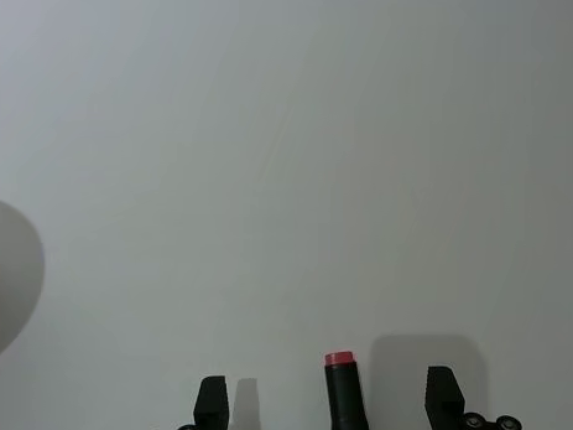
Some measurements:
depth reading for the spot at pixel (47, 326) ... 23.8cm
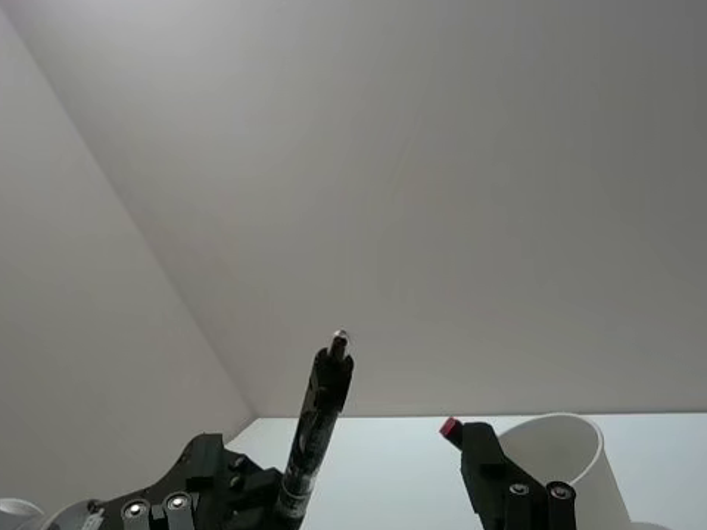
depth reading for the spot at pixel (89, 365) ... 76.7cm
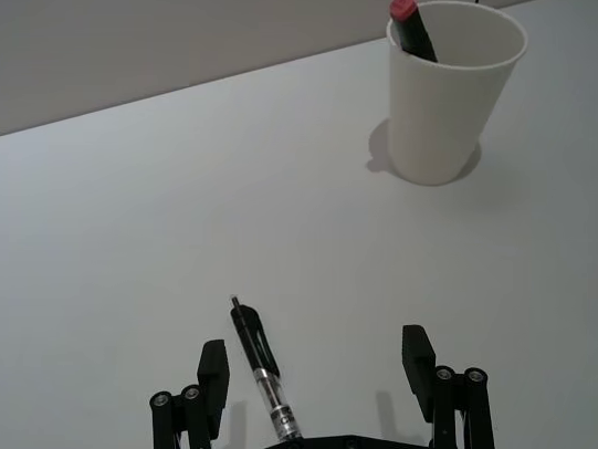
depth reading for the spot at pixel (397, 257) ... 32.1cm
